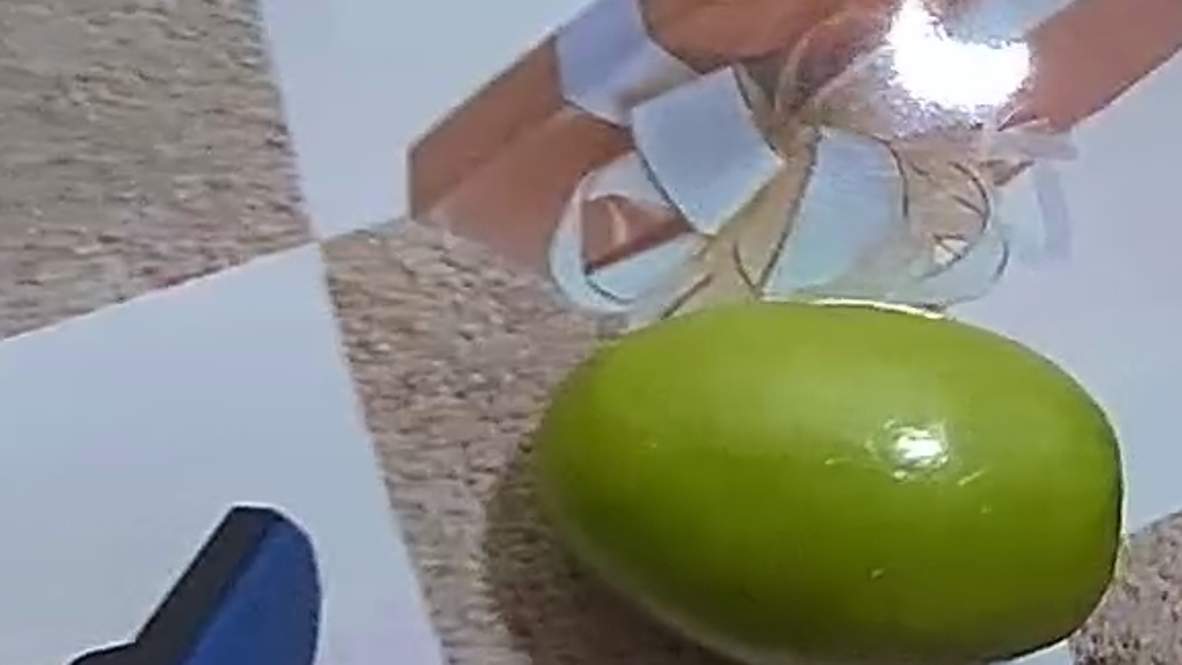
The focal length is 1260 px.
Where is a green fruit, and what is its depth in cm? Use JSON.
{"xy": [846, 491], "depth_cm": 10.6}
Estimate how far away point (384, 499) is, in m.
0.131
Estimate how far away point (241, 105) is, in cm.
14.0
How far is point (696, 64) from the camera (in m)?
0.148
